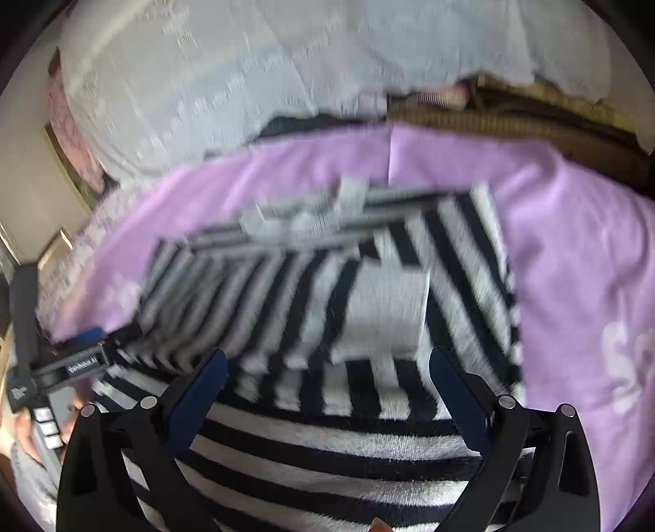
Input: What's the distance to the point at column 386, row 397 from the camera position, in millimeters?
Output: 122 millimeters
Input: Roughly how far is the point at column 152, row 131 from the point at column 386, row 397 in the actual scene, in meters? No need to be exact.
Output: 0.87 meters
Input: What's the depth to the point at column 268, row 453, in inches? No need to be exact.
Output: 5 inches
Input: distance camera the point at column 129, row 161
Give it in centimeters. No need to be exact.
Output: 64 centimeters
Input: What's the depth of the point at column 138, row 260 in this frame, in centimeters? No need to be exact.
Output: 31 centimeters
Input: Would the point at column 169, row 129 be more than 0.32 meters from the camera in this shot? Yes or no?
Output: Yes
